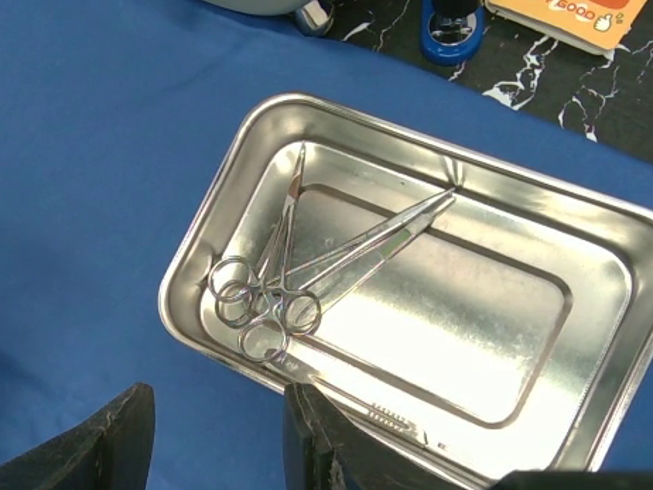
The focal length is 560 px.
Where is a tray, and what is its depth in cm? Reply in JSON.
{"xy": [492, 353], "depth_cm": 31.0}
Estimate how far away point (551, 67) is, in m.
0.33
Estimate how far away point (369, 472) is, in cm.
8.3
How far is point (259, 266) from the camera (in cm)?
35.2
